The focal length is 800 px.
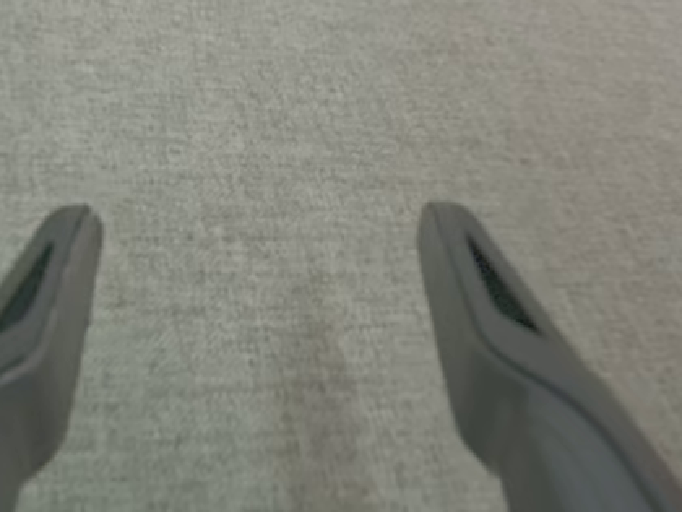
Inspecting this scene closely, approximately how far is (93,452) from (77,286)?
32 mm

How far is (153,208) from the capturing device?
0.453 feet

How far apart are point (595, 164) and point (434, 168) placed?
0.04 metres

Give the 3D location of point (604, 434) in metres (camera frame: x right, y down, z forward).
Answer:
(0.023, 0.015, 0.073)

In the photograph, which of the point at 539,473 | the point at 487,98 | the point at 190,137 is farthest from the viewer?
the point at 487,98

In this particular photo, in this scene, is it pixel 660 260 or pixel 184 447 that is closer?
pixel 184 447

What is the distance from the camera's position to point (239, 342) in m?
0.13

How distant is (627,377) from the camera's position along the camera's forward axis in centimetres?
15.0

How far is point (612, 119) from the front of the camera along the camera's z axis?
0.641 ft

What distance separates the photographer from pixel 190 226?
0.453 ft

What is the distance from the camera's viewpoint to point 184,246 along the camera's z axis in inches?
5.34

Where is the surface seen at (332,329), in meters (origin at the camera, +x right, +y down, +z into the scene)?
(-0.002, 0.012, 0.136)

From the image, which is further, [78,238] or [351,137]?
[351,137]

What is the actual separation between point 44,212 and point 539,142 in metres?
0.11

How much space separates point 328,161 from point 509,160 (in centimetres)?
4.2

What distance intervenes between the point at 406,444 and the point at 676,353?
6.0 centimetres

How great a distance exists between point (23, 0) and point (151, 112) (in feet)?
0.14

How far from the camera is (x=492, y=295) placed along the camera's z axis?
9.3cm

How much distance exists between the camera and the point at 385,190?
158 millimetres

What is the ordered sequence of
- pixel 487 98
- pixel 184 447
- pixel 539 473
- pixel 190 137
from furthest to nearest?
pixel 487 98, pixel 190 137, pixel 184 447, pixel 539 473

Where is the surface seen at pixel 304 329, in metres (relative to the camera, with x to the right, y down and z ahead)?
(-0.006, 0.012, 0.134)

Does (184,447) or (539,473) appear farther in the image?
(184,447)

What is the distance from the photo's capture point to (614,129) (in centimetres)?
19.3
